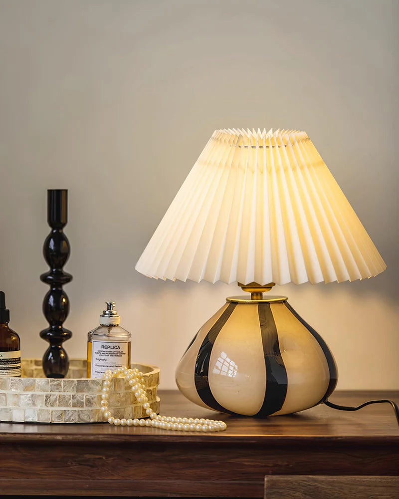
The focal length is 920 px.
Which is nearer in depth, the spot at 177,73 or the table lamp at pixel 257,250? The table lamp at pixel 257,250.
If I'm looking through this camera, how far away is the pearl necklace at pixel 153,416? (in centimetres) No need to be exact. 119 cm.
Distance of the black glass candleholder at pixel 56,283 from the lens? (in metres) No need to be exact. 1.34 m.
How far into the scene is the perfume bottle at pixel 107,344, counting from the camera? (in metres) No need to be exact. 1.23 m.
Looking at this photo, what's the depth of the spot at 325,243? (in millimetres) 1162 mm.
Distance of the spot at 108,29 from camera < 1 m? No.
